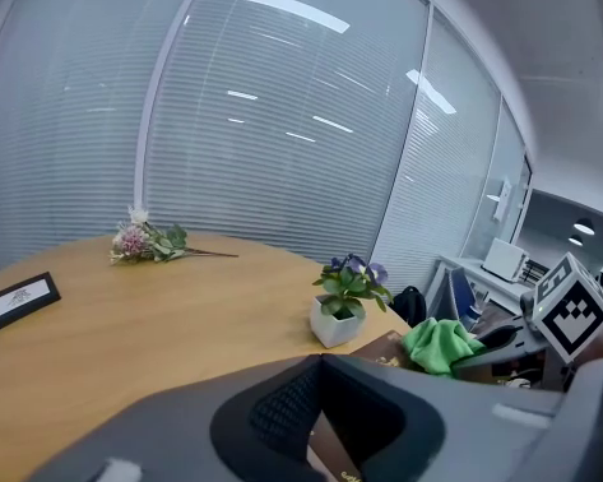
Q1. Depth reading at the spot at pixel column 226, row 325, in cm?
A1. 27.9 centimeters

Q2. Could you estimate how far the spot at pixel column 446, row 217 is from the camera, in cm?
A2. 118.3 centimeters

Q3. Now find how far the spot at pixel column 269, row 376 is from the spot at pixel column 226, row 325. (Unit: cm)
A3. 23.8 centimeters

Q4. So how far away from us is the spot at pixel column 297, row 269 in this picture, in cm?
A4. 54.7 centimeters

Q5. farther from camera: the spot at pixel column 214, row 222 or the spot at pixel column 269, row 376?
A5. The spot at pixel column 214, row 222

Q6. How much is the distance from the spot at pixel column 152, row 245 to the spot at pixel column 446, row 217, in cm?
A6. 162.1 centimeters

